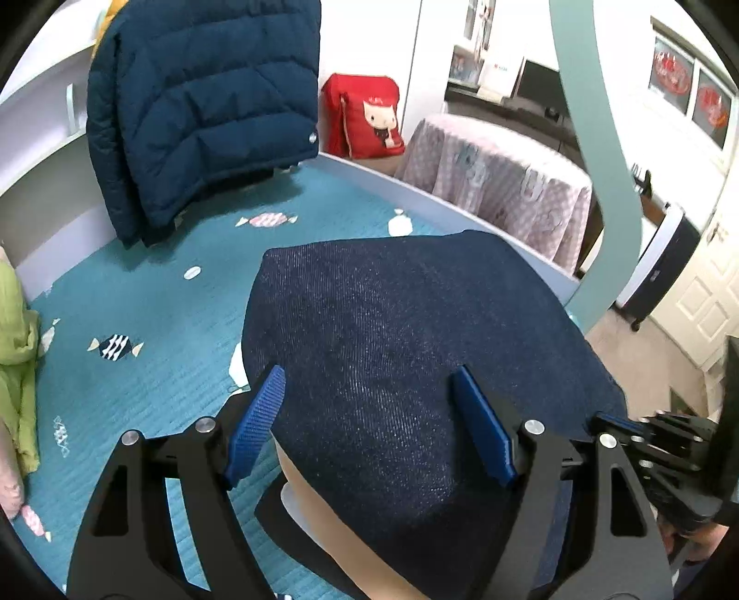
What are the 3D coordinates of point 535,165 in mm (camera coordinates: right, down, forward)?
(379, -302, 517)

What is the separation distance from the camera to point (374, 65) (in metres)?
1.036

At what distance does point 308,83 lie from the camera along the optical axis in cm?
51.2

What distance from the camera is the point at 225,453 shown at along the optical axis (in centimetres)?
6.1

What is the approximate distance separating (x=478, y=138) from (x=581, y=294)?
0.456 metres

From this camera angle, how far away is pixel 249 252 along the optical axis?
2.045 feet

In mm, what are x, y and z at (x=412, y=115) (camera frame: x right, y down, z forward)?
(254, -1089, 1426)

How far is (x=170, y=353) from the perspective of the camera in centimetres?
42.1

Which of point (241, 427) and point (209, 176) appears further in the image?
point (209, 176)

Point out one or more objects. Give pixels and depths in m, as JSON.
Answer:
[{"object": "pale blue rail", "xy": [416, 189], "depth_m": 0.722}]

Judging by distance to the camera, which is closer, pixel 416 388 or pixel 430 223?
pixel 416 388

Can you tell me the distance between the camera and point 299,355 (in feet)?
0.389

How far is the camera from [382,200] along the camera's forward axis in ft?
2.696

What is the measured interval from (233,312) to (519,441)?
53.5cm

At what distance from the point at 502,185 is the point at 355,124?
0.710 metres

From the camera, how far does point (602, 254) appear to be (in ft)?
1.507

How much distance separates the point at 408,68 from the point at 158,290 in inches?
63.59

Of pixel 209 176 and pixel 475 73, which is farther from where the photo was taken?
pixel 475 73
